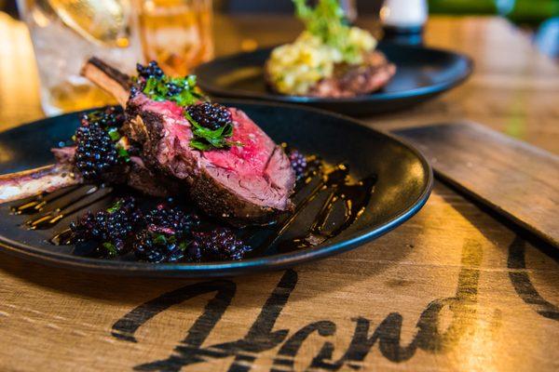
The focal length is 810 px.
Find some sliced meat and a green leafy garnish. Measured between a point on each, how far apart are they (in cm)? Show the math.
Sliced meat: pixel (209, 171), depth ≈ 43.5 cm
Green leafy garnish: pixel (163, 89), depth ≈ 46.6 cm
Offset across the image ≈ 5.6 cm
Depth offset = 46.6 − 43.5 = 3.1 cm
Total distance = √(offset across the image² + depth offset²) = √(5.6² + 3.1²) = 6.4 cm
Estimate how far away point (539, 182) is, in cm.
47.6
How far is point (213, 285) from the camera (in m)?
0.399
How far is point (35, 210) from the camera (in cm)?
44.7
